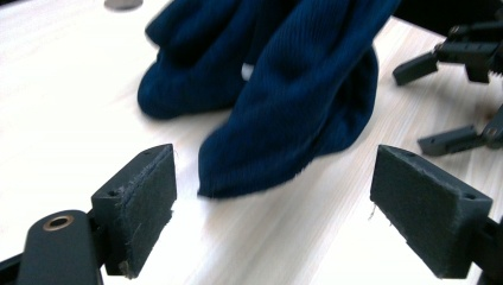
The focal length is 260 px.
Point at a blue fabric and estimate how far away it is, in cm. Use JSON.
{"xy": [285, 89], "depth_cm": 13.4}
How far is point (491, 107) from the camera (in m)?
0.277
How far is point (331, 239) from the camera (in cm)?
17.9
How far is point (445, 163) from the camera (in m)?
0.225
